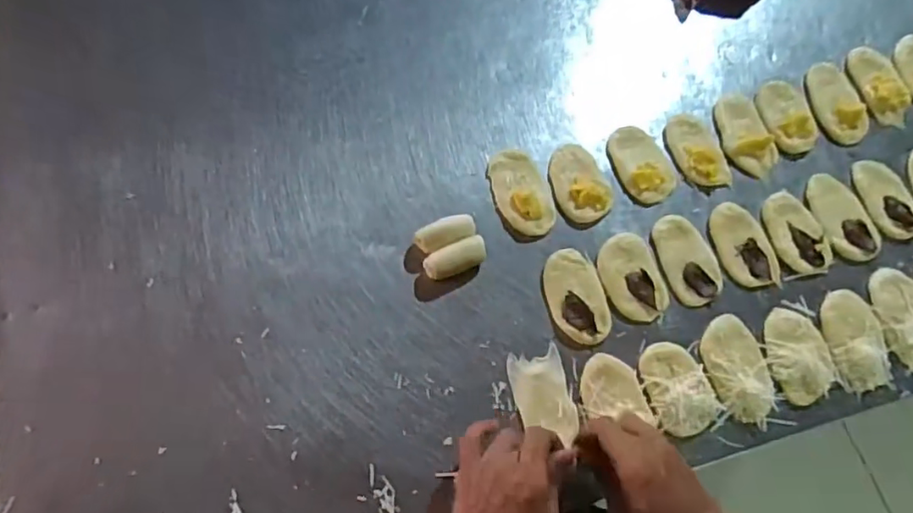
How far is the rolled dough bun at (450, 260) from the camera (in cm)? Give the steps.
Edge pixels: (424, 271), (485, 246)
Actual size ≈ 6.6 cm
Apparent size = √((485 − 424)² + (271 − 246)²) = 66 px
Focal length ≈ 560 px
Distance from the camera = focal length × actual size / apparent size = 560 × 6.6 / 66 = 56.0 cm
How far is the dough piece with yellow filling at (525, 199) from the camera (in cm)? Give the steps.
Edge pixels: (507, 150), (536, 238)
Actual size ≈ 9.8 cm
Apparent size = √((536 − 507)² + (238 − 150)²) = 93 px
Distance from the camera = focal length × actual size / apparent size = 560 × 9.8 / 93 = 59.0 cm
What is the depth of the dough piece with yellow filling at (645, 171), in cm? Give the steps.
Edge pixels: (615, 130), (664, 199)
Actual size ≈ 9.2 cm
Apparent size = √((664 − 615)² + (199 − 130)²) = 85 px
Distance from the camera = focal length × actual size / apparent size = 560 × 9.2 / 85 = 60.6 cm
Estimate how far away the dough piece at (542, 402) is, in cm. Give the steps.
Edge pixels: (535, 357), (565, 448)
Actual size ≈ 9.1 cm
Apparent size = √((565 − 535)² + (448 − 357)²) = 96 px
Distance from the camera = focal length × actual size / apparent size = 560 × 9.1 / 96 = 53.1 cm
